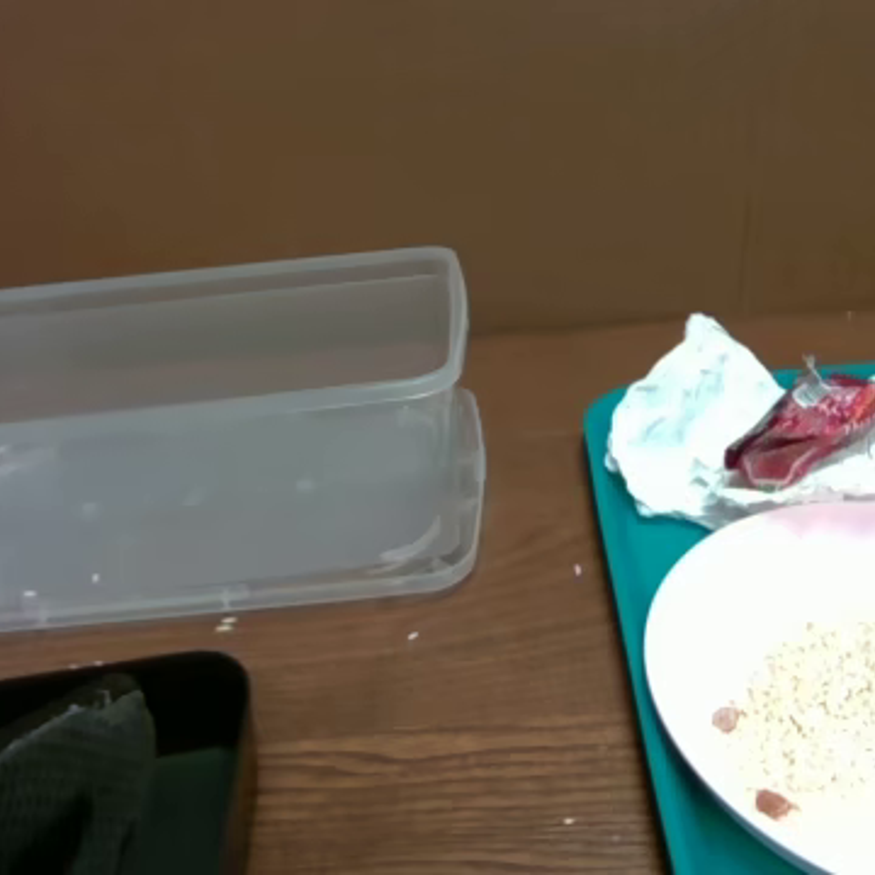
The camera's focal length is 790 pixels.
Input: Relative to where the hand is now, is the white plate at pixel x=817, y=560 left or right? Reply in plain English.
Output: Relative to the gripper, the white plate at pixel x=817, y=560 is on the right.
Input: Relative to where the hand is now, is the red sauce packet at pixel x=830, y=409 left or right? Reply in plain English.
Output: Relative to the gripper, the red sauce packet at pixel x=830, y=409 is on the right.
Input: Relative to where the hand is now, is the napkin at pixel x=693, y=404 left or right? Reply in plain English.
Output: Relative to the gripper, the napkin at pixel x=693, y=404 is on the right.
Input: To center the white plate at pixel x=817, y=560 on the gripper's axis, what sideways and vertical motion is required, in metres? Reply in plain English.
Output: Aligning the claw with the white plate at pixel x=817, y=560 in the gripper frame takes 0.122 metres to the right and 0.122 metres down.
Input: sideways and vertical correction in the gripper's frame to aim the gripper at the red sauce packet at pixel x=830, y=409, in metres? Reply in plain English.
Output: To center the red sauce packet at pixel x=830, y=409 on the tool axis, the gripper moves 0.156 metres to the right and 0.095 metres down.
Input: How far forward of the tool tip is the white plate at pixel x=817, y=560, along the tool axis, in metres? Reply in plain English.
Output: Counting only the direction the gripper points, the white plate at pixel x=817, y=560 is ahead of the jaw tips by 0.210 metres.
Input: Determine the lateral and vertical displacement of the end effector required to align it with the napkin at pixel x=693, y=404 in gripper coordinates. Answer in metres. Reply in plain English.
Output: To center the napkin at pixel x=693, y=404 on the tool axis, the gripper moves 0.088 metres to the right and 0.101 metres down.
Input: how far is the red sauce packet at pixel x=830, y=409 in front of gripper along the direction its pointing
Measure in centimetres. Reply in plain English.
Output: Moving straight along its axis, the tool tip reaches the level of the red sauce packet at pixel x=830, y=409 after 30.8 centimetres.
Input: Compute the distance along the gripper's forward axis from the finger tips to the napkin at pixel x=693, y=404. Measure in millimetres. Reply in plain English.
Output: Along the tool axis, the napkin at pixel x=693, y=404 sits beyond the tool tip by 328 millimetres.
